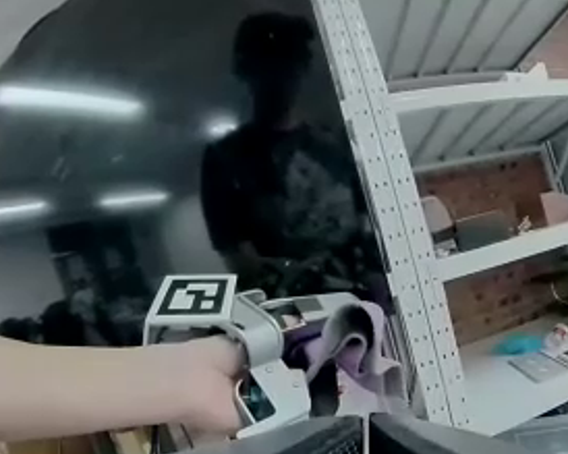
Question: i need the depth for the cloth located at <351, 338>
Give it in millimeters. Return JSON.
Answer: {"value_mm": 259}

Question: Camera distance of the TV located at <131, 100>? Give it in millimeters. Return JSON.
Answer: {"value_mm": 460}

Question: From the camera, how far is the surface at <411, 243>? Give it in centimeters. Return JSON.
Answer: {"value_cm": 67.6}

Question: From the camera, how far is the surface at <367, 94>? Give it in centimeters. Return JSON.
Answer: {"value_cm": 74.2}

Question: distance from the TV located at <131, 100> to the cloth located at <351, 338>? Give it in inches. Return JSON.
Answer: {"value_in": 17.9}

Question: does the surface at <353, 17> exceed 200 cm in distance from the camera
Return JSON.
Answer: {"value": false}

